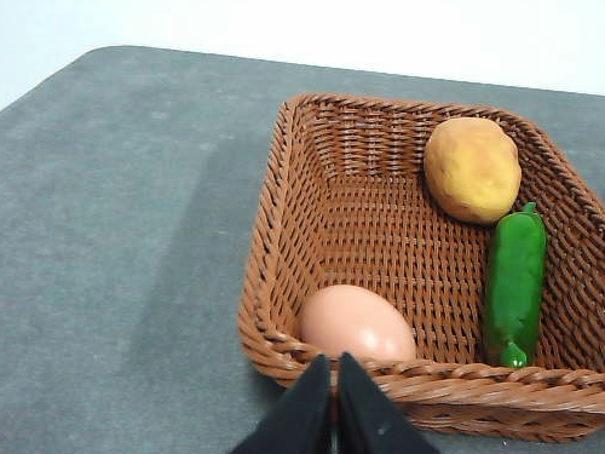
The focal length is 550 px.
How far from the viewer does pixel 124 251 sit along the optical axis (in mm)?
345

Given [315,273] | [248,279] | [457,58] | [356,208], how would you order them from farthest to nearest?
[457,58]
[356,208]
[315,273]
[248,279]

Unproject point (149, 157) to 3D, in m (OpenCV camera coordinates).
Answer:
(-0.123, -0.056, 0.453)

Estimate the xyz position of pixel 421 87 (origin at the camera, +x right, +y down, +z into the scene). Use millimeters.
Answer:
(146, -170, 669)

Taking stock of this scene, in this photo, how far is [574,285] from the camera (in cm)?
28.9

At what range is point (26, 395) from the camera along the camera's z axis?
0.25m

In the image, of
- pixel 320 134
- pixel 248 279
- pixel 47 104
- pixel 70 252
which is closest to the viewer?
pixel 248 279

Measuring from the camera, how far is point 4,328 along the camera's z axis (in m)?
0.28

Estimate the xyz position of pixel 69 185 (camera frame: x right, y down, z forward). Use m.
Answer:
(-0.166, -0.029, 0.407)

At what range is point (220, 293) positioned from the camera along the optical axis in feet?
1.04

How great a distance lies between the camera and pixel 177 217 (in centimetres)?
38.2

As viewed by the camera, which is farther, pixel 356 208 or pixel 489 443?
pixel 356 208

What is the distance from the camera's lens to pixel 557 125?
0.60 m

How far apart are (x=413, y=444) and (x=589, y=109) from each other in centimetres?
68.1

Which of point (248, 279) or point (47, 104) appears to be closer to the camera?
point (248, 279)

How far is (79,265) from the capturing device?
1.086ft

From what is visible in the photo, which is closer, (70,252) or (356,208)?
(70,252)

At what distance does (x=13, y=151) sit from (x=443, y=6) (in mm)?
492

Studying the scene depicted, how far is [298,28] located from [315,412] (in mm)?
651

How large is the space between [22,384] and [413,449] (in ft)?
0.75

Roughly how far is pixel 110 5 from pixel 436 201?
50.2 cm

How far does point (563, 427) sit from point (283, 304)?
5.26 inches

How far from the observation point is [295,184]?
330 mm
